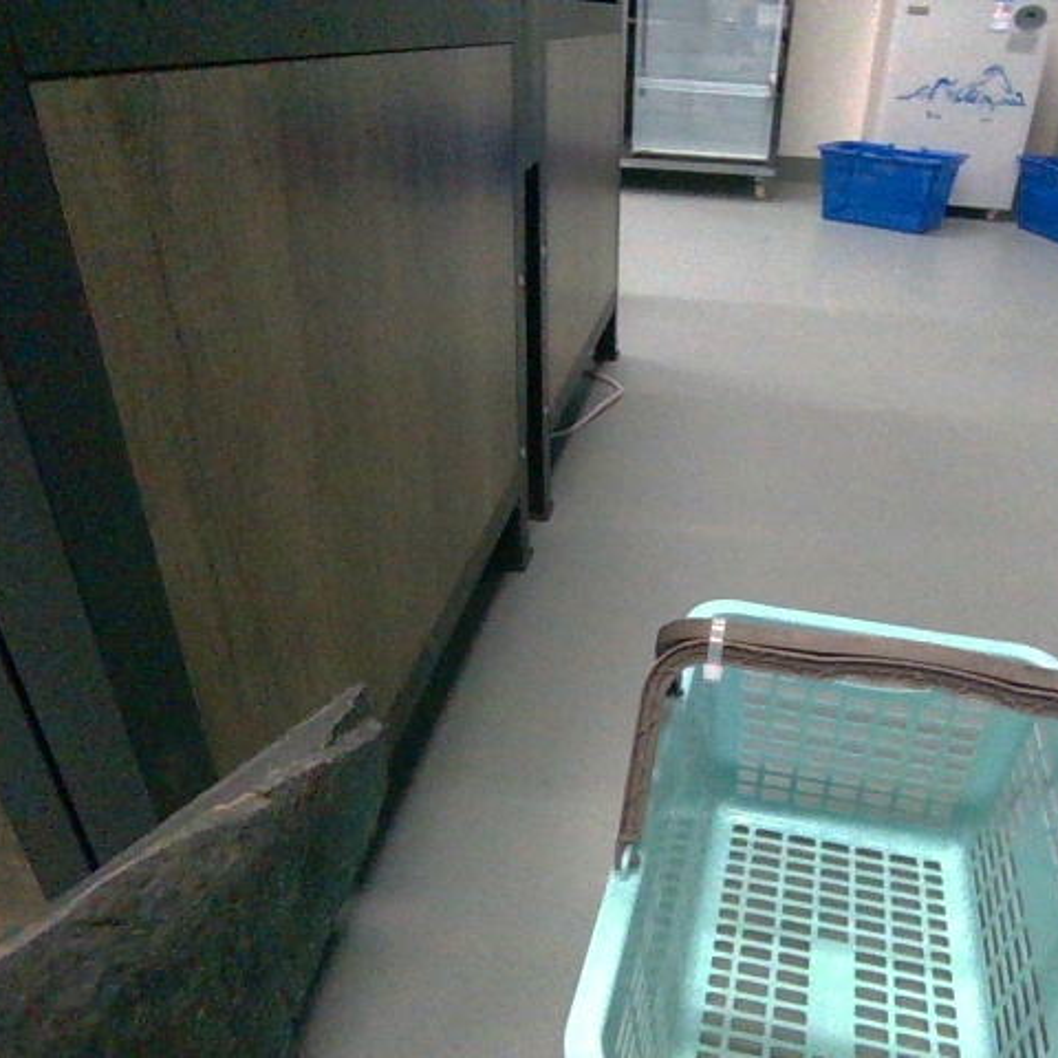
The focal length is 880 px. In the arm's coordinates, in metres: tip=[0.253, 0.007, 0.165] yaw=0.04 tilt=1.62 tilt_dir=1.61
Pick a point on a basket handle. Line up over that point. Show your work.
Basket handle: at (763, 649)
Going straight down, the gripper lands: below the picture
Error right in the picture ≈ 0.055 m
Error up in the picture ≈ 0.314 m
Picture right, in the arm's axes = (cos(yaw), sin(yaw)) = (cos(0.04), sin(0.04)) = (0.999, 0.040)
Picture up, in the arm's axes = (-sin(yaw), cos(yaw)) = (-0.040, 0.999)
Move = error right * picture right + error up * picture up = 0.055 * (0.999, 0.040) + 0.314 * (-0.040, 0.999) = (0.042, 0.316) m
Goal = tip + move = (0.253, 0.007) + (0.042, 0.316) = (0.295, 0.323) m
Length of the move = sqrt(0.042^2 + 0.316^2) = 0.319 m
Already lined up (within 0.02 m)? 0.319 >= 0.02, so no
